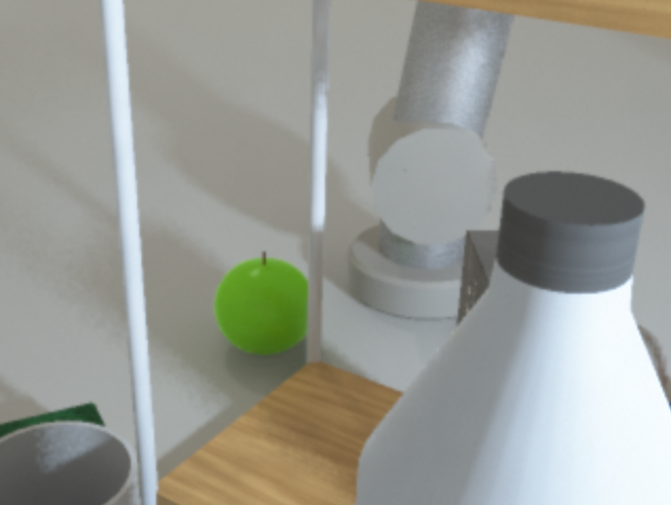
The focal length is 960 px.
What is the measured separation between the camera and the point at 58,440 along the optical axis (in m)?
0.51

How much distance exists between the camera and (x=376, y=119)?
0.81 metres

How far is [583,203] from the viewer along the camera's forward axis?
207 mm

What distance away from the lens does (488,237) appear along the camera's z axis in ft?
1.70

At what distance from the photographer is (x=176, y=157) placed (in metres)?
1.10

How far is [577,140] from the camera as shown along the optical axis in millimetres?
1188

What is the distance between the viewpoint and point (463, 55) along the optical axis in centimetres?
71.0

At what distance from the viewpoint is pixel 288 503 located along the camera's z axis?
1.836 ft
